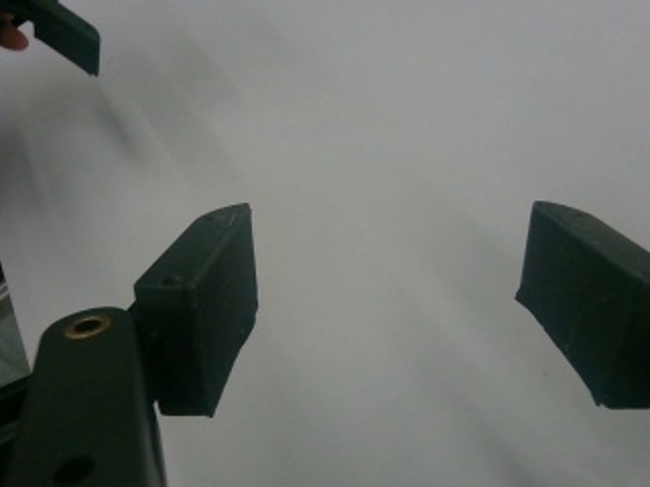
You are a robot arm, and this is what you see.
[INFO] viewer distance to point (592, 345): 7.9 centimeters
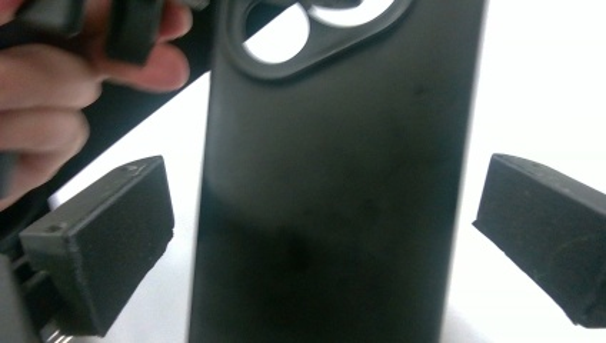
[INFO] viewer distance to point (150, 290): 22.1 centimeters
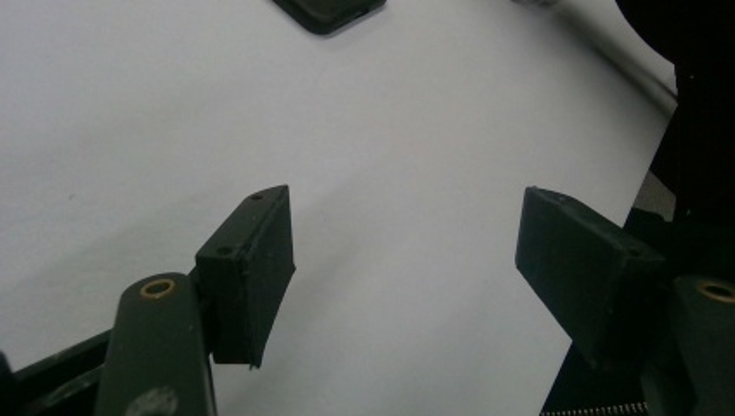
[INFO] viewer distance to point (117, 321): 6.2 centimeters
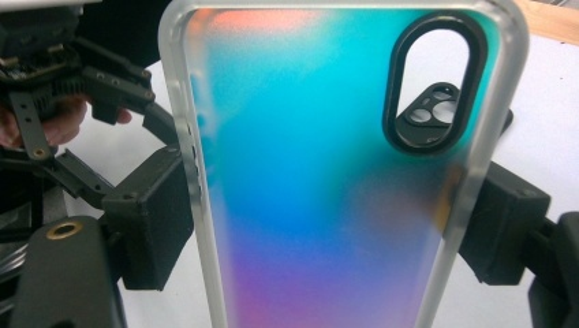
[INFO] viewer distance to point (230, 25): 6.5 centimeters
